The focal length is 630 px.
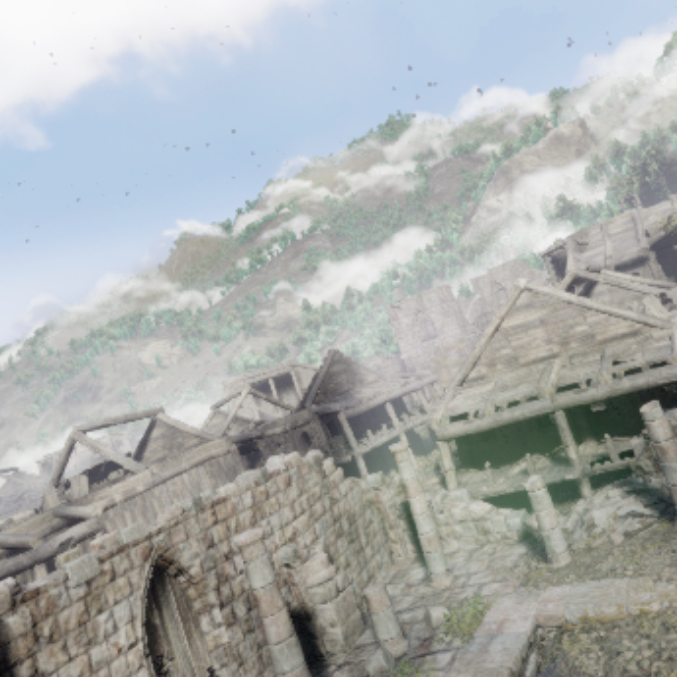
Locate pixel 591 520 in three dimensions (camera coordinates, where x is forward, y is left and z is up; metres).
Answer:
(17.64, -6.93, -4.84)

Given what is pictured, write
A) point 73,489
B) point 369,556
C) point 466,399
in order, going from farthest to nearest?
point 73,489, point 466,399, point 369,556

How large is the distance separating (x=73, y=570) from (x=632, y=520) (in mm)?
12965

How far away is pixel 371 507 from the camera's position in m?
21.4

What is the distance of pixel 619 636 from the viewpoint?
12622mm

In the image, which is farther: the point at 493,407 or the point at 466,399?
the point at 466,399

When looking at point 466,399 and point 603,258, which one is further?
point 603,258

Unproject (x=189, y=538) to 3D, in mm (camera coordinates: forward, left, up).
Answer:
(14853, 3252, -4318)

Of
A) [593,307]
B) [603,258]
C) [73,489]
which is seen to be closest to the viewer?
[593,307]

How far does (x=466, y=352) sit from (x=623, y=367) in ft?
115

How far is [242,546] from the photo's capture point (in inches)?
499

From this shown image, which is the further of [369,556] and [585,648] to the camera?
[369,556]

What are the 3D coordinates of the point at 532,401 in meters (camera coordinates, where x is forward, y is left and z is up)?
(21.61, -6.67, -2.03)

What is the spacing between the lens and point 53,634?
11813mm

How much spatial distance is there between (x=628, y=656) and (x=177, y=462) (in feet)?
74.1

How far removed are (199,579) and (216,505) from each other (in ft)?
5.54

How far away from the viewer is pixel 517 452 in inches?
952

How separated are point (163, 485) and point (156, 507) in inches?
38.3

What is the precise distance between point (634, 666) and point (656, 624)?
110cm

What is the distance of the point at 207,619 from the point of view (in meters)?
14.8

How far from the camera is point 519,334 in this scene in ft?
78.3

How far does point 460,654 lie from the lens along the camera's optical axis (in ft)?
44.2

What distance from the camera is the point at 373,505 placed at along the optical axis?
21.9 meters
